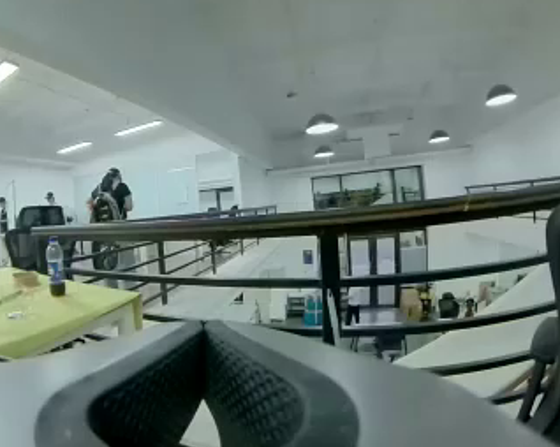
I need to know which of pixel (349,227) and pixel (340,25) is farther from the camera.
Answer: Pixel (340,25)
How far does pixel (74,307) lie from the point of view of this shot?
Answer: Around 70.8 cm
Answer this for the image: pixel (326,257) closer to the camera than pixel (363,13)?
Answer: Yes
